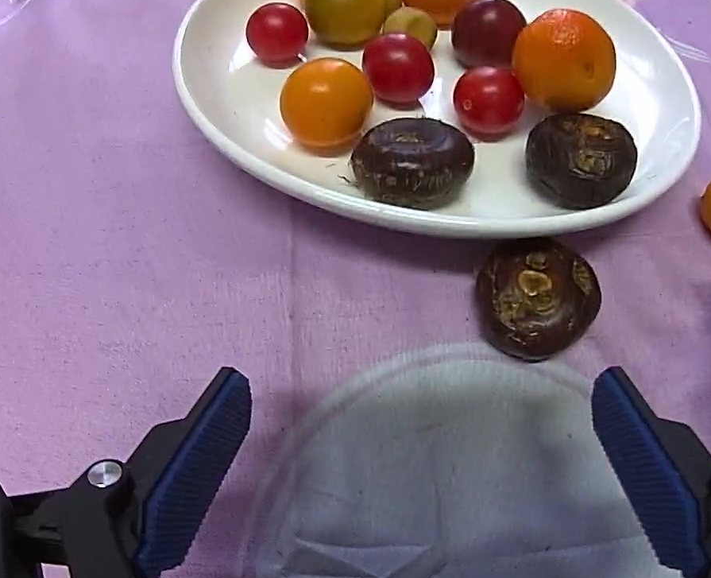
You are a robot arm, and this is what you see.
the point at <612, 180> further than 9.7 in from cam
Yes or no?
No.
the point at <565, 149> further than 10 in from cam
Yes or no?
No.
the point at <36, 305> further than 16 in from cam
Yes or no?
No.
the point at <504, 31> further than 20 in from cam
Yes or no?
No.
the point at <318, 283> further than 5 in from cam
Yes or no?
Yes.
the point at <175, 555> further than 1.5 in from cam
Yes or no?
Yes.
